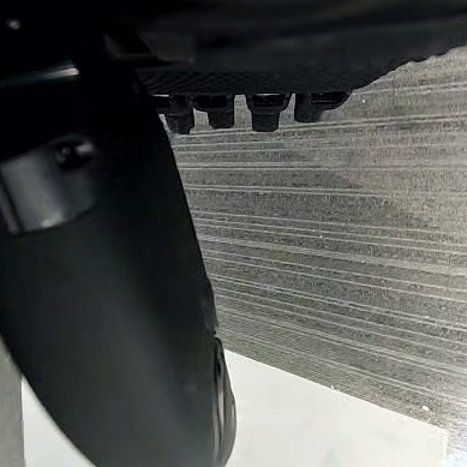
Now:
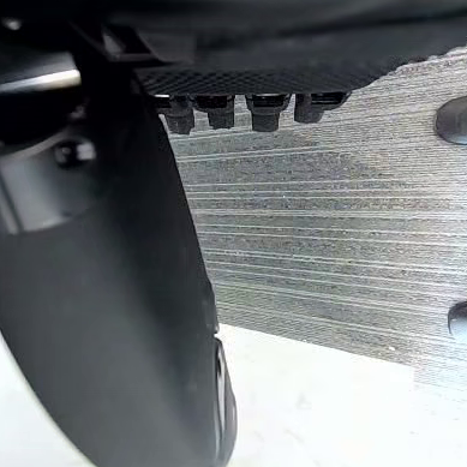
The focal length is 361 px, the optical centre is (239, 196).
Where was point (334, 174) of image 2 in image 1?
[376, 220]
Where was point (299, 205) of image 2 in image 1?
[336, 247]
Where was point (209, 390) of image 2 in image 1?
on the gripper
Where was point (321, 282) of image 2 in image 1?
[354, 329]
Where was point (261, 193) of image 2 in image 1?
[297, 231]
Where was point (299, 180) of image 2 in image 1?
[338, 222]
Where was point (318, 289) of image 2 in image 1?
[350, 336]
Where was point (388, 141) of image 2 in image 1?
[437, 192]
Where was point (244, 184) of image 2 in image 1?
[280, 219]
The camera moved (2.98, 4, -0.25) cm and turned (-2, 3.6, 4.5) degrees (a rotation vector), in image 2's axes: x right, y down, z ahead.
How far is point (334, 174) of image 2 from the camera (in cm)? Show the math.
In image 1: (376, 220)
Lens distortion: small
With the camera's turn undone = (376, 220) rotated by (2, -3.6, -4.5) degrees = (351, 197)
Shift in y = 197 - 174 = 23 px
Pixels from centre = 197 - 196 = 1 px
Depth = (focal length * move down - pixels from centre * move ahead) / shift = (361 * 4 - 1 * (-0.25)) / 23 = (1444 - (-0.25)) / 23 = 1444.25 / 23 = 62.8 cm
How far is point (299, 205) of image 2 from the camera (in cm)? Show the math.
In image 1: (336, 247)
Lens distortion: small
With the camera's turn undone = (336, 247) rotated by (2, -3.6, -4.5) degrees = (315, 227)
Shift in y = 227 - 205 = 22 px
Pixels from centre = 227 - 196 = 31 px
Depth = (focal length * move down - pixels from centre * move ahead) / shift = (361 * 4 - 31 * (-0.25)) / 22 = (1444 - (-7.75)) / 22 = 1451.75 / 22 = 66.0 cm
